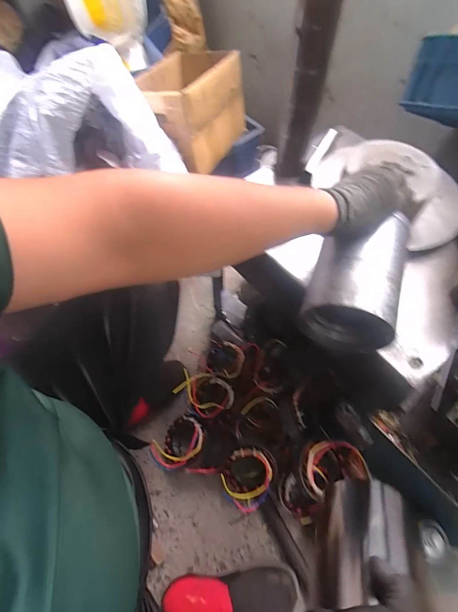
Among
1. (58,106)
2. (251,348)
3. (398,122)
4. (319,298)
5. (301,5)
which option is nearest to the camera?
(319,298)

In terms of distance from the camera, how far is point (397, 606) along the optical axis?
0.253 m

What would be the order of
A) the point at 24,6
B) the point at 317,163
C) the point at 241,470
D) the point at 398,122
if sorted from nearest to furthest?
the point at 317,163 < the point at 241,470 < the point at 398,122 < the point at 24,6

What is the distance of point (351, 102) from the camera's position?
107.5cm

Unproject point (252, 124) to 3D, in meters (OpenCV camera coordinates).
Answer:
(0.072, -0.552, 0.976)

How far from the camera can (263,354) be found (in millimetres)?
809

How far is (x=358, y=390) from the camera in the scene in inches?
29.18

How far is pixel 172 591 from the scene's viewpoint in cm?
60.8

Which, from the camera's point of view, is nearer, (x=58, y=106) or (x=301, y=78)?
(x=301, y=78)

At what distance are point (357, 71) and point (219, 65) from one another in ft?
1.737

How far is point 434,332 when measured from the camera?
1.568 feet

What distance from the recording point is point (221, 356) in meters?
0.850

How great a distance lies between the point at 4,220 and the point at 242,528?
772mm

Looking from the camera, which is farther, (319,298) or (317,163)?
(317,163)

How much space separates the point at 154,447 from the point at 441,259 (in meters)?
0.662

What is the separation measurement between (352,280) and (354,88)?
0.998 meters

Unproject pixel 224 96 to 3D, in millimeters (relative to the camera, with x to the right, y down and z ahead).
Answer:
(-11, -514, 788)

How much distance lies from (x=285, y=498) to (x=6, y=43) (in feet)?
6.388

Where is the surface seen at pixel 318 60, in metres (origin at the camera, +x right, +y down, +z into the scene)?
(0.129, -0.354, 0.464)

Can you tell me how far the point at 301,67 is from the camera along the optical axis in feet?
1.565

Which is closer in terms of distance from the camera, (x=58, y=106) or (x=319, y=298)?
(x=319, y=298)

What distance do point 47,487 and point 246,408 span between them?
1.677ft

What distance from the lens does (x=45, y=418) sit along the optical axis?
0.296m
